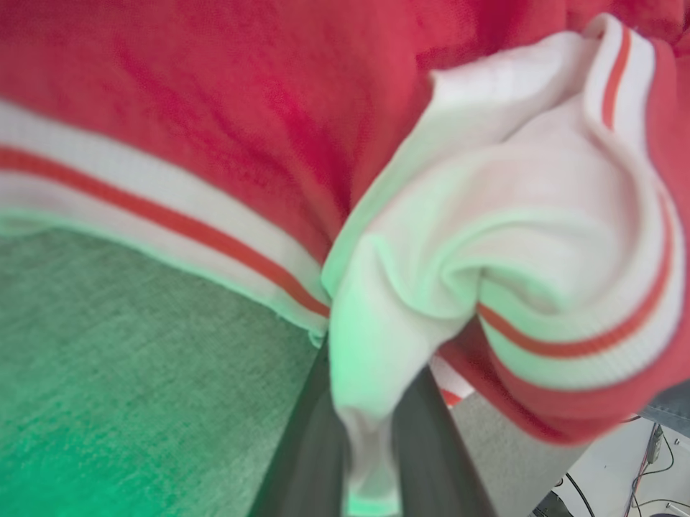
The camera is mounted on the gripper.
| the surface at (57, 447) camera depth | 3 in |
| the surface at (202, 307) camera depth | 3 in |
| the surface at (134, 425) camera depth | 3 in |
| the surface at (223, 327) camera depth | 3 in |
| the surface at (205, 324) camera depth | 3 in |
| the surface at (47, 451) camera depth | 3 in |
